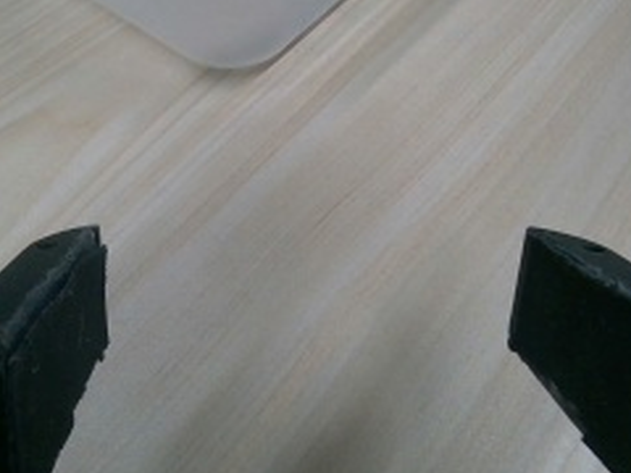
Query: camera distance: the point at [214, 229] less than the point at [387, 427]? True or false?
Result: false
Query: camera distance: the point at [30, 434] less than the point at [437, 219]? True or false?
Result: true
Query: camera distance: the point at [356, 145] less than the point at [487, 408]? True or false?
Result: false
